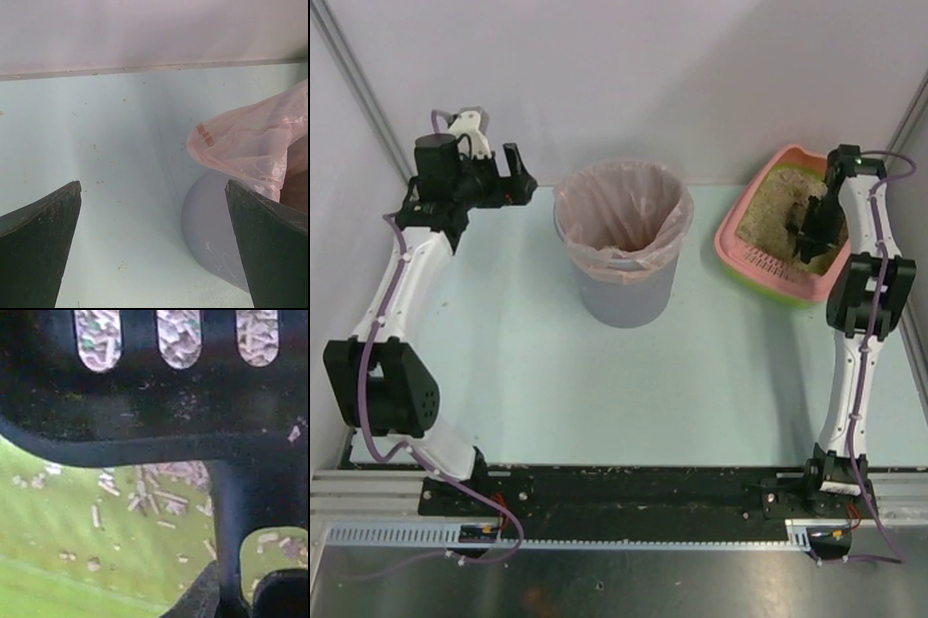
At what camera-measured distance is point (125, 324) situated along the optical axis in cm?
12.8

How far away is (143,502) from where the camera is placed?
0.745ft

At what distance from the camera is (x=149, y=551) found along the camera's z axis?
0.798 ft

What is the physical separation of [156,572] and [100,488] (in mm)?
46

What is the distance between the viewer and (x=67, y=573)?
26.7 centimetres

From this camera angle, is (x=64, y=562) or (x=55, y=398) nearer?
(x=55, y=398)

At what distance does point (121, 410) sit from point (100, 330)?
4.6 centimetres

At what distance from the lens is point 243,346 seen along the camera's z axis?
128 mm

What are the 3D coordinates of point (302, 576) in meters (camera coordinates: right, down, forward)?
(0.029, 0.022, 0.111)

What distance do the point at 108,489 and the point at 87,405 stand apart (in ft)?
0.35

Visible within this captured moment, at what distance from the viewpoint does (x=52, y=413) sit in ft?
0.41

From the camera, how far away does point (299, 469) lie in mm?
111

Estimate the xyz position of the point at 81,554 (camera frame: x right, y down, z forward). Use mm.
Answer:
(-30, 39, 257)

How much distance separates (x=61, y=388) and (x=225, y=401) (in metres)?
0.04

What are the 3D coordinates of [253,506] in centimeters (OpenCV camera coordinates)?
(2.0, 0.8, 11.4)

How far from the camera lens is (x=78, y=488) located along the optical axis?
9.22 inches

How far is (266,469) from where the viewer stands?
11.2cm

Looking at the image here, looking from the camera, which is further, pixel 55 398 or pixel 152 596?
pixel 152 596

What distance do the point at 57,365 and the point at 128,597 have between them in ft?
0.50

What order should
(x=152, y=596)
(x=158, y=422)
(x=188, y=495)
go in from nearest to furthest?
(x=158, y=422) < (x=188, y=495) < (x=152, y=596)

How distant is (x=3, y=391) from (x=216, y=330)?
1.73 inches

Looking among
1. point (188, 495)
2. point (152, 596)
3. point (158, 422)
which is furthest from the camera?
point (152, 596)
